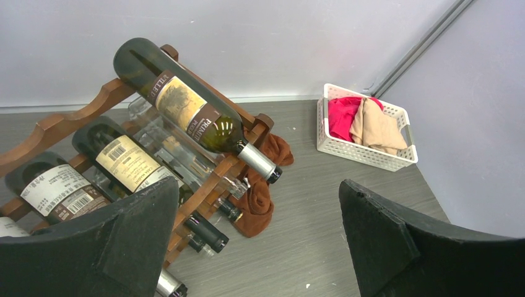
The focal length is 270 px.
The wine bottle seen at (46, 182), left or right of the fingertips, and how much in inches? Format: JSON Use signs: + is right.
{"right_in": -11.2}
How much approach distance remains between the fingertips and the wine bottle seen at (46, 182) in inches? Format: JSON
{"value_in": 4.4}
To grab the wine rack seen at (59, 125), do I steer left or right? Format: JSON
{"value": "left"}
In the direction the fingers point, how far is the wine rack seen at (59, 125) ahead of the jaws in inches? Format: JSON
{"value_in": 6.4}
